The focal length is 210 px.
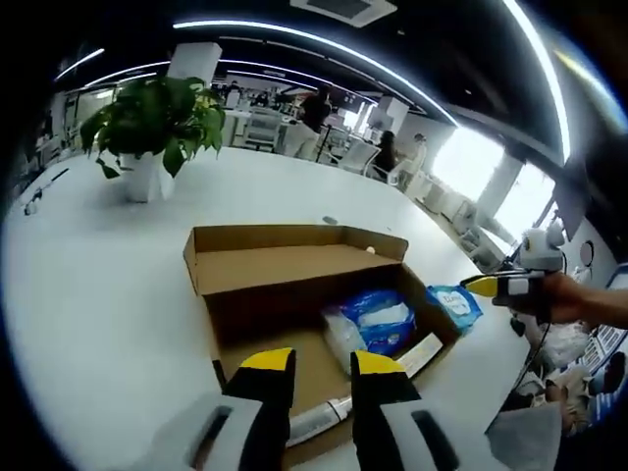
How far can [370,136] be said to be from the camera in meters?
3.09

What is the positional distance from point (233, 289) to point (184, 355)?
11.3 centimetres

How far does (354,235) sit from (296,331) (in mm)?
226

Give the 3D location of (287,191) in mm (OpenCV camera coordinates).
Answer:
(-106, -185, 582)

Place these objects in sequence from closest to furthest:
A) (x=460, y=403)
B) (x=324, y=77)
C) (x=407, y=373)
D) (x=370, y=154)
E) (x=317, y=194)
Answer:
1. (x=407, y=373)
2. (x=460, y=403)
3. (x=317, y=194)
4. (x=370, y=154)
5. (x=324, y=77)

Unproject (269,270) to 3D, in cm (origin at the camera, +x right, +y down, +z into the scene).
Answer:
(-6.1, 1.8, 22.9)

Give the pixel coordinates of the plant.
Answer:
(157, 113)

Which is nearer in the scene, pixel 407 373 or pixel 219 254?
pixel 407 373

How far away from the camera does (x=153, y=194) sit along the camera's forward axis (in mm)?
337

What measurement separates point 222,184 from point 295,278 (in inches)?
16.87

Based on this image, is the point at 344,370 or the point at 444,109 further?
the point at 444,109

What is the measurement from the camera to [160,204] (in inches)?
13.61

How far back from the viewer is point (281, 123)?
2.45m

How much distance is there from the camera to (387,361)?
3.68 inches

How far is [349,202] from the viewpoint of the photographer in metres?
0.68

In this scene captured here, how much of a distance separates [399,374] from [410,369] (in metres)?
0.15

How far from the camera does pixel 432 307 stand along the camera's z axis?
270 millimetres

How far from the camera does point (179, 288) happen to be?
236mm
